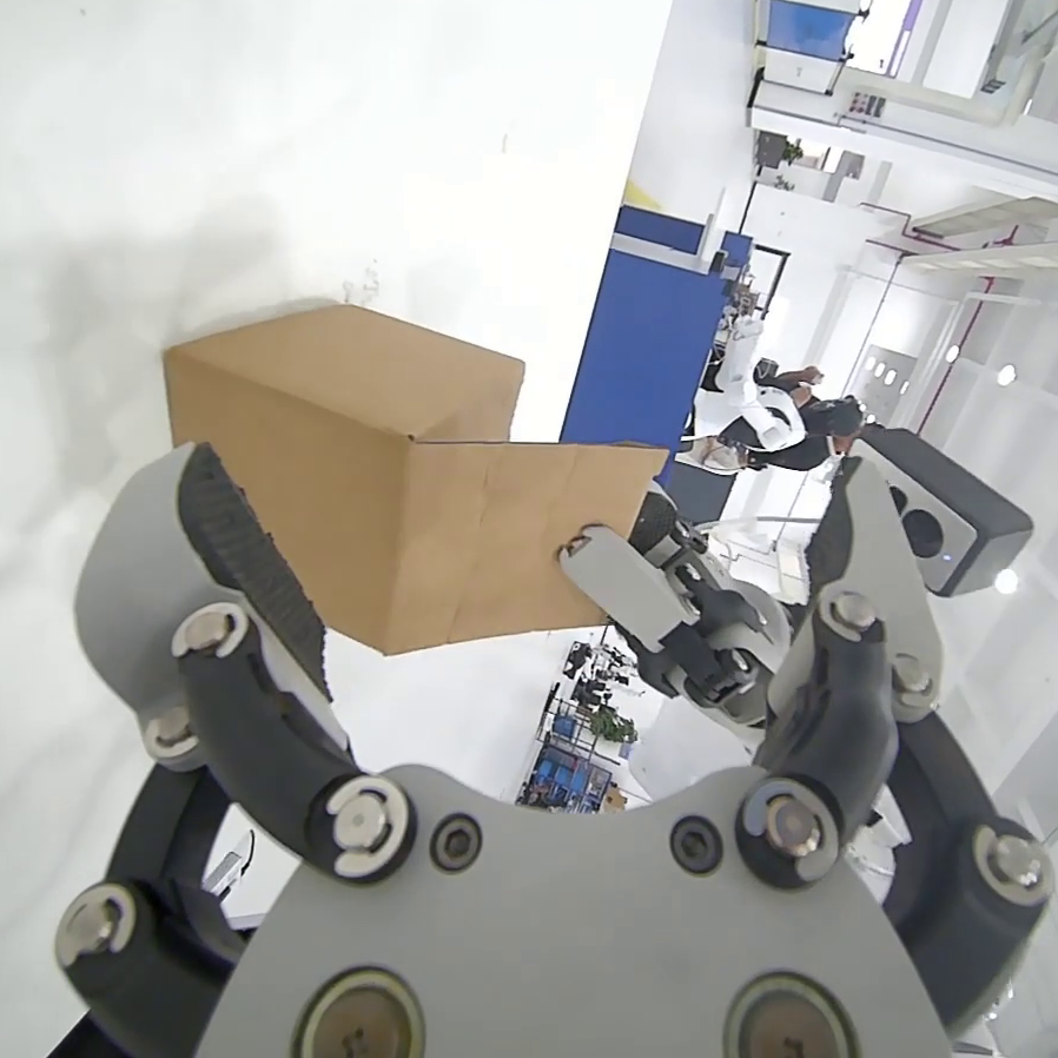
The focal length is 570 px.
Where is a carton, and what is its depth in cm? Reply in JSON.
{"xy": [337, 442], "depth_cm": 15.3}
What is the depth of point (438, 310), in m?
0.30
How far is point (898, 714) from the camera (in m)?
0.08
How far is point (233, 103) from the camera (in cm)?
15.2
